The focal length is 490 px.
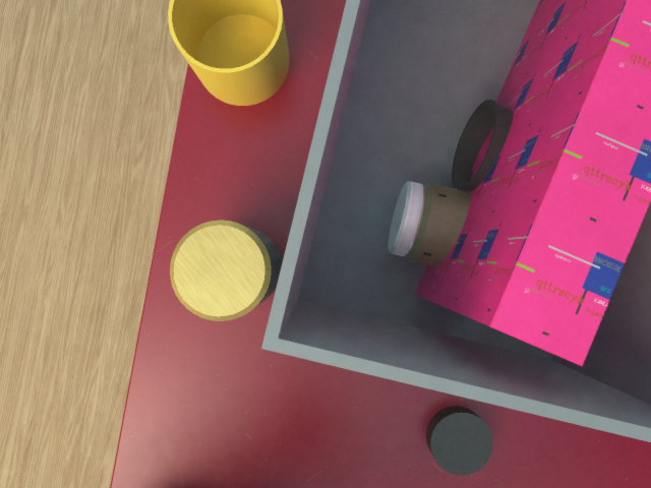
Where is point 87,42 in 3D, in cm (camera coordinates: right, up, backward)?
(-58.4, 49.7, -119.9)

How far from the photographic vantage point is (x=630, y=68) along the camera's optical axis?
10.11 inches

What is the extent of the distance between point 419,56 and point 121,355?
103.0cm

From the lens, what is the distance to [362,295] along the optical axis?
1.507 ft

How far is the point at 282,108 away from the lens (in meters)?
0.47

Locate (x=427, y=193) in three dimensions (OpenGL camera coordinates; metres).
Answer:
(0.085, 0.042, -0.403)

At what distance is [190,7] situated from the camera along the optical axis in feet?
1.35

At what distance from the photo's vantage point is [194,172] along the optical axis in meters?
0.46

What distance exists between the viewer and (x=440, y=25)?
466 mm

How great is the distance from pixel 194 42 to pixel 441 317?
34.3cm

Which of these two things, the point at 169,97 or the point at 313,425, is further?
the point at 169,97

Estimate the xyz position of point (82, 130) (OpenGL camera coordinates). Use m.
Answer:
(-0.595, 0.278, -1.194)

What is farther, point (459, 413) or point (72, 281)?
point (72, 281)

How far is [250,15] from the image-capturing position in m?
0.46

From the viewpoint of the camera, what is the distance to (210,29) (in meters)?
0.46

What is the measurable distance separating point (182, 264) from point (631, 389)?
0.33m

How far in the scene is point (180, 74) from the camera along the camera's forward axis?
1199 mm

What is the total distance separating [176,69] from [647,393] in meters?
1.18

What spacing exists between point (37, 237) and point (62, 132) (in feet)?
0.86

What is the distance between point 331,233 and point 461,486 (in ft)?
0.88
